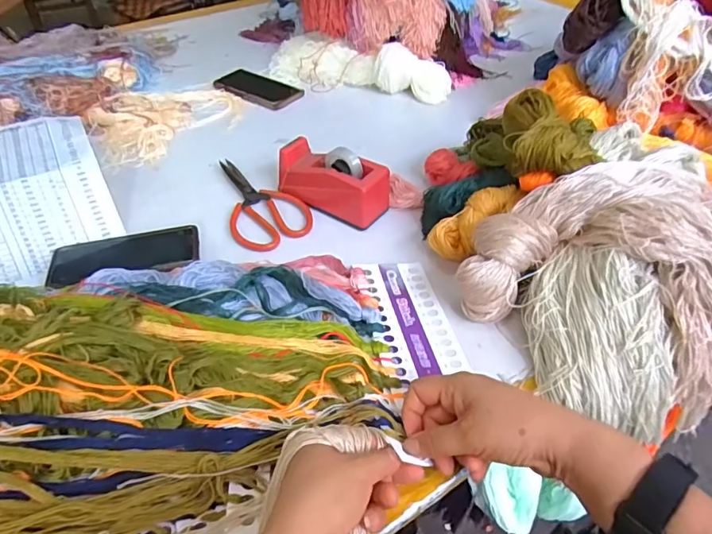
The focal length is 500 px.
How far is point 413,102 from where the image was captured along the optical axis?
88.1cm

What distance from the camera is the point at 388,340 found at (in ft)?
1.639

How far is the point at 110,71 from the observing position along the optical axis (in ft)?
2.815

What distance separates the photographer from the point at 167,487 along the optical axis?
1.263 ft

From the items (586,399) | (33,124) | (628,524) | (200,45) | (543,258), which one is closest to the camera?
(628,524)

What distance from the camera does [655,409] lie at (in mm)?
449

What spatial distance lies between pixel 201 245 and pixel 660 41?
61.8 cm

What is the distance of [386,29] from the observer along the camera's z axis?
0.907 metres

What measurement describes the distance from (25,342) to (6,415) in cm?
5.9

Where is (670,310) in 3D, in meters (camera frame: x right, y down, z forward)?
(0.286, 0.039, 0.451)

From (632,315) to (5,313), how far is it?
558 mm

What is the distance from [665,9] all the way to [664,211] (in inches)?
12.61

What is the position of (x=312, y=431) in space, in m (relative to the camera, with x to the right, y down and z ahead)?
(-0.032, 0.122, 0.369)

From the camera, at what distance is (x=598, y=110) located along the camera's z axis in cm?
68.8

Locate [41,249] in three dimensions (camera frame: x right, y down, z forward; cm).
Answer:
(-37.3, -2.1, 58.9)

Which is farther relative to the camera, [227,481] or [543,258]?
[543,258]

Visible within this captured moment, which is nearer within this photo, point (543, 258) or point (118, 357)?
point (118, 357)

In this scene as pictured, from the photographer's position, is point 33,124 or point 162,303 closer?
point 162,303

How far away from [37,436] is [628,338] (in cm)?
49.8

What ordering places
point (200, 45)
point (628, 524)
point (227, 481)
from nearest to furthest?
1. point (628, 524)
2. point (227, 481)
3. point (200, 45)

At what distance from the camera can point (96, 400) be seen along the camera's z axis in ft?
1.354

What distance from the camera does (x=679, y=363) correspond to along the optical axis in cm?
44.6

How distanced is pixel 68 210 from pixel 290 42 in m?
0.570
